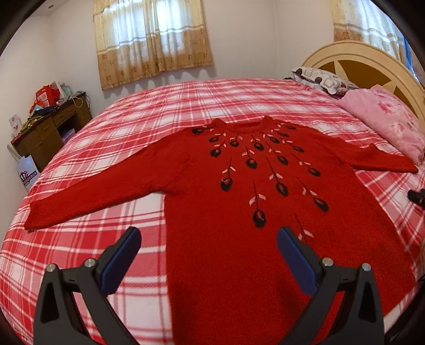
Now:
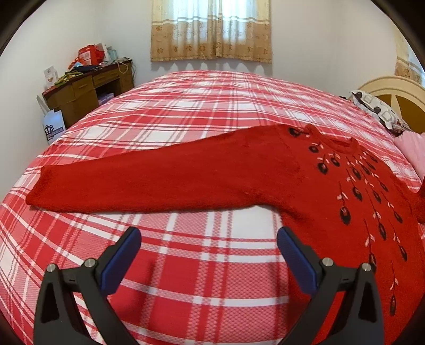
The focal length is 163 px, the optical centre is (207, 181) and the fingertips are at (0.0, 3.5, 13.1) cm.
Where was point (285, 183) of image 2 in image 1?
[173, 172]
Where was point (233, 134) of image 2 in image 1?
[147, 148]
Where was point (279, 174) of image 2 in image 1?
[170, 168]
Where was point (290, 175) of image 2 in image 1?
[179, 166]
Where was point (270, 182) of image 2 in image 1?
[163, 175]
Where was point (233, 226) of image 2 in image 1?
[136, 207]
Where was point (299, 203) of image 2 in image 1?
[179, 184]
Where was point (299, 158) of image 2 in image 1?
[194, 151]
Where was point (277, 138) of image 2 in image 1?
[180, 140]
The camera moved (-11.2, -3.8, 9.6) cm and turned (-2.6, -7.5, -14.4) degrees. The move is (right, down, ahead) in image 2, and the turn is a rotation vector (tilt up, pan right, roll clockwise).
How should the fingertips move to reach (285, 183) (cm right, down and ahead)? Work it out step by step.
Match in image 1: (173, 172)
Lens distortion: too large to triangulate
Depth by eye ~ 18.5 cm
Right of the camera ~ 9.6 cm
Down from the camera ~ 0.2 cm
From the fingertips = (right, down, depth) - fingertips = (9.6, 0.2, 18.5) - (0.0, 3.5, 13.1) = (9.6, -3.3, 5.4) cm
Is that point where the fingertips would close? no
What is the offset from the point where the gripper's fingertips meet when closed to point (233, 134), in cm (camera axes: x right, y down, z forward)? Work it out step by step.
Match in image 1: (147, 148)
Lens distortion: too large to triangulate
Depth by eye ~ 26.8 cm
Right of the camera ~ 4.4 cm
Down from the camera ~ -8.1 cm
From the fingertips = (right, down, depth) - fingertips = (4.4, -8.1, 26.8) - (0.0, 3.5, 13.1) = (4.4, -11.6, 13.7) cm
Is that point where the fingertips would close? no
